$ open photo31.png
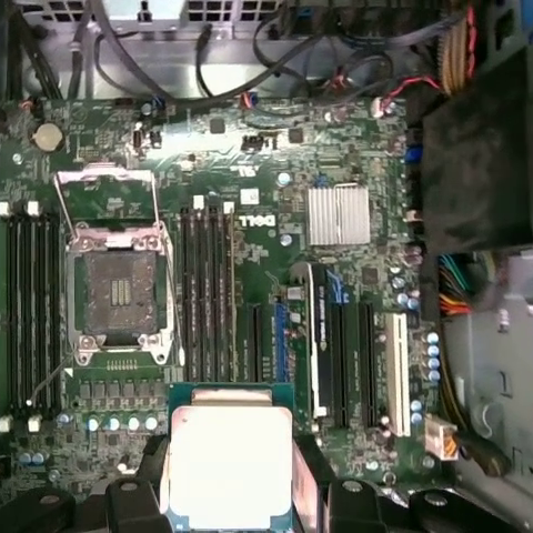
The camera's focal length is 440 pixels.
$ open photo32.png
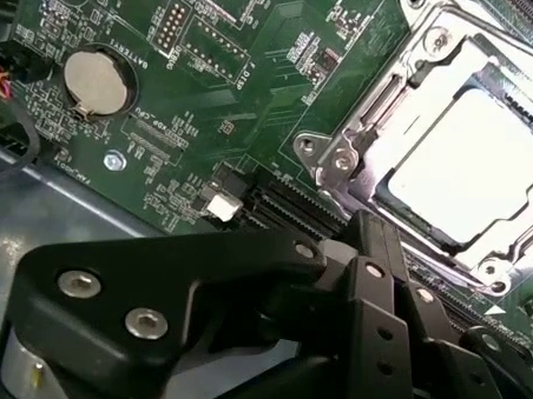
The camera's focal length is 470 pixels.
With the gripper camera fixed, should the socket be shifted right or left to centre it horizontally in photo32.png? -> Left
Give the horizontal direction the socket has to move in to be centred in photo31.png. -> Right
